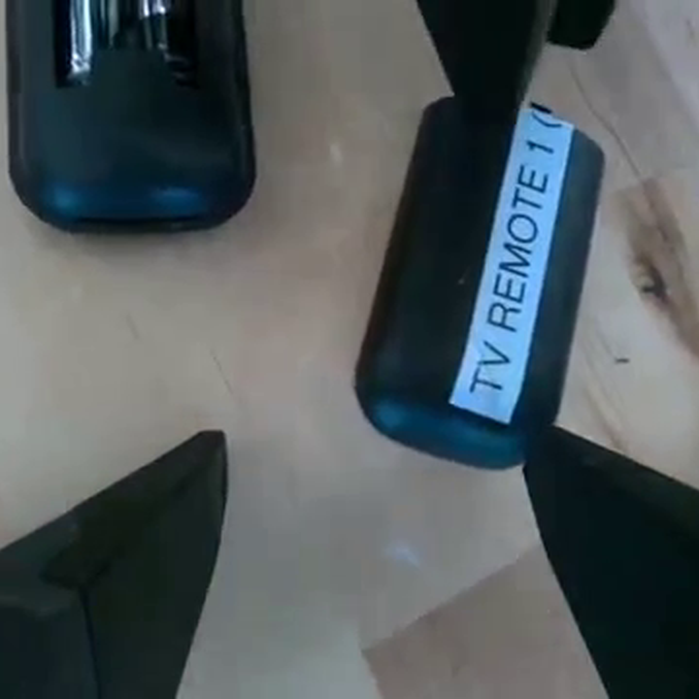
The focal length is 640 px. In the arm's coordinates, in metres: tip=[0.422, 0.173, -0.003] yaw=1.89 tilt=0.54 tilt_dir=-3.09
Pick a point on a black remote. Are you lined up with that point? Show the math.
Black remote: pixel (127, 119)
Where the gripper would land: (377, 458)
Gap right in the picture ≈ -0.045 m
Gap up in the picture ≈ 0.055 m
Picture right, in the arm's axes = (cos(yaw), sin(yaw)) = (cos(1.89), sin(1.89)) = (-0.314, 0.949)
Picture up, in the arm's axes = (-sin(yaw), cos(yaw)) = (-0.949, -0.314)
Move = gap right · picture right + gap up · picture up = -0.045 · (-0.314, 0.949) + 0.055 · (-0.949, -0.314) = (-0.038, -0.060) m
Goal = tip + move = (0.422, 0.173) + (-0.038, -0.060) = (0.384, 0.113) m
Length of the move = √((-0.038)² + (-0.060)²) = 0.071 m
Lined up (within 0.02 m)? 0.071 ≥ 0.02, so no
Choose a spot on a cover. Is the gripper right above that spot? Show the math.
Cover: pixel (486, 284)
Where the gripper would land: (377, 458)
Gap right in the picture ≈ 0.019 m
Gap up in the picture ≈ 0.032 m
Picture right, in the arm's axes = (cos(yaw), sin(yaw)) = (cos(1.89), sin(1.89)) = (-0.314, 0.949)
Picture up, in the arm's axes = (-sin(yaw), cos(yaw)) = (-0.949, -0.314)
Move = gap right · picture right + gap up · picture up = 0.019 · (-0.314, 0.949) + 0.032 · (-0.949, -0.314) = (-0.036, 0.008) m
Goal = tip + move = (0.422, 0.173) + (-0.036, 0.008) = (0.386, 0.181) m
Length of the move = √((-0.036)² + 0.008²) = 0.037 m
Lined up (within 0.02 m)? 0.037 ≥ 0.02, so no
